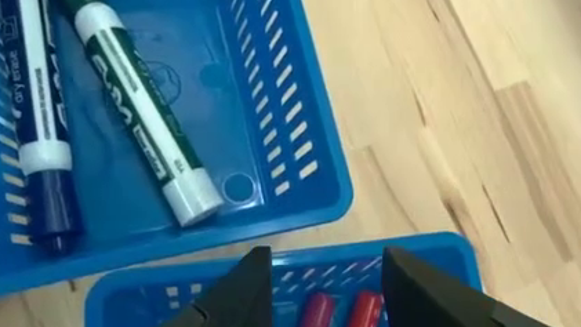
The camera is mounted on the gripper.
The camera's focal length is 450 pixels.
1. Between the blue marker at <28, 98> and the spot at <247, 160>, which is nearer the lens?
The blue marker at <28, 98> is closer to the camera.
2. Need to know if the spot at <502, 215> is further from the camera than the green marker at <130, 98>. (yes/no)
Yes
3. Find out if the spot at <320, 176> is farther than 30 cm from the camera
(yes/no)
No
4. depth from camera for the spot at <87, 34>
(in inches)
6.8 in, roughly.
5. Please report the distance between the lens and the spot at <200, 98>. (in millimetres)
The camera is 191 mm from the spot at <200, 98>.
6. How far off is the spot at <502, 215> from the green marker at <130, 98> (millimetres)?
Straight line: 173 mm.
